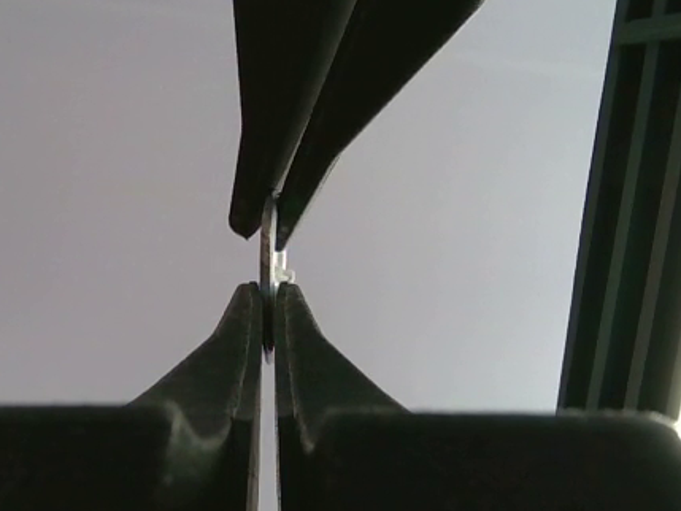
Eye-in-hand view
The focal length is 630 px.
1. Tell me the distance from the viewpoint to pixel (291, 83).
Its depth is about 137 millimetres.
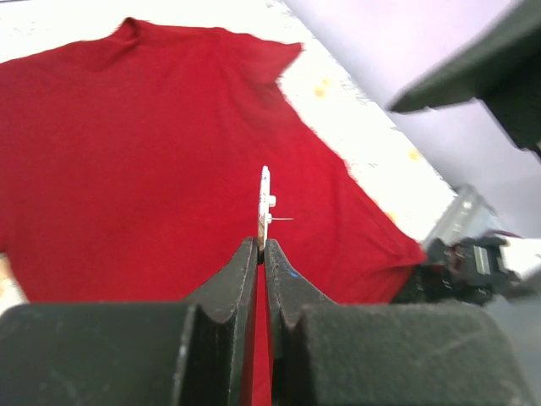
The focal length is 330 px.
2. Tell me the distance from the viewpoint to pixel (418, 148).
Its depth is about 748 millimetres.
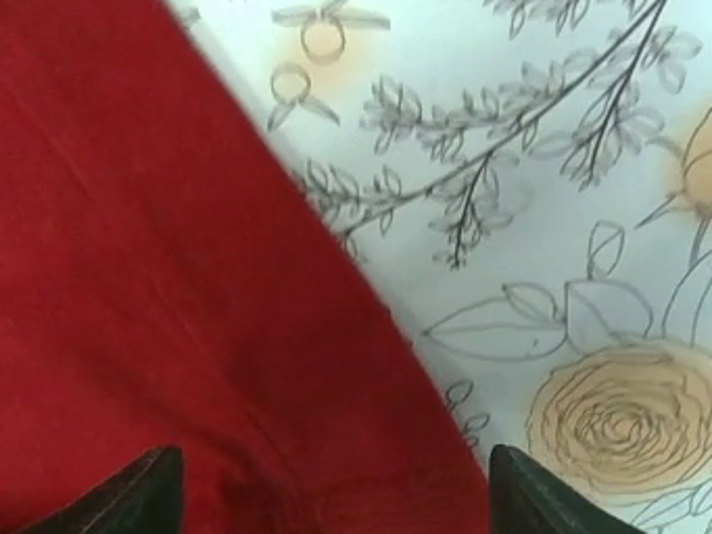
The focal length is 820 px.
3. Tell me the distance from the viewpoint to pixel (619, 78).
Its depth is about 128 millimetres.
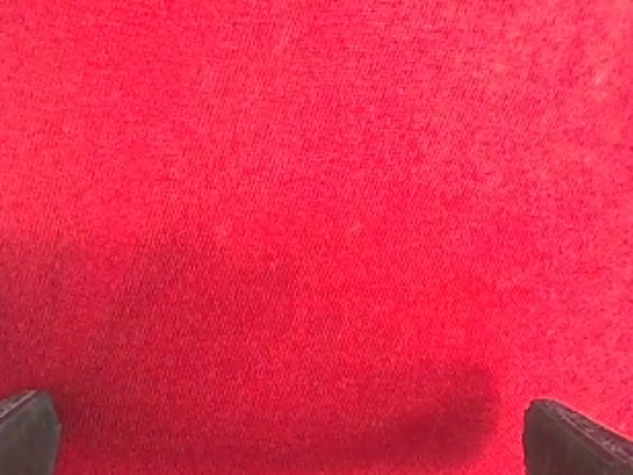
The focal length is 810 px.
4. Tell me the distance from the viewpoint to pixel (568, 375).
Its depth is about 161 millimetres.
